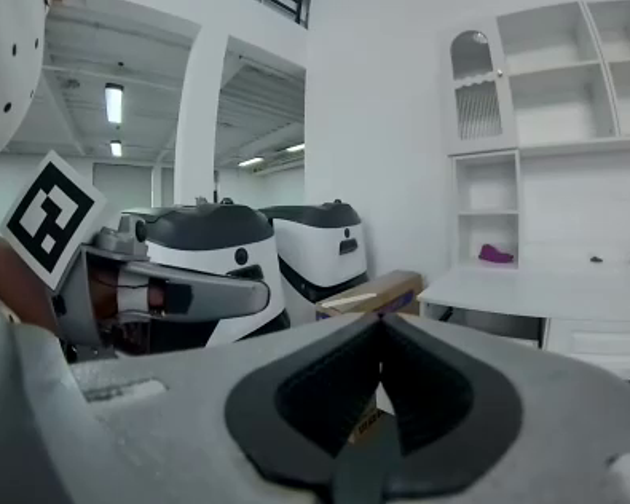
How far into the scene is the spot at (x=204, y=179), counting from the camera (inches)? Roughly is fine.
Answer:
about 59 in
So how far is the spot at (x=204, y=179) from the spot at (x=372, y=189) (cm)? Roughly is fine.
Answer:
about 108 cm
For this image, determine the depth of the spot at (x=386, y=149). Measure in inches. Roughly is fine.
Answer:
about 52 in
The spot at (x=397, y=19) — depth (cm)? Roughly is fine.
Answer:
about 106 cm
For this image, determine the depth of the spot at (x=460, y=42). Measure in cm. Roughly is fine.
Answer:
about 66 cm
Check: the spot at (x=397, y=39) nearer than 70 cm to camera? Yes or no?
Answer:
no
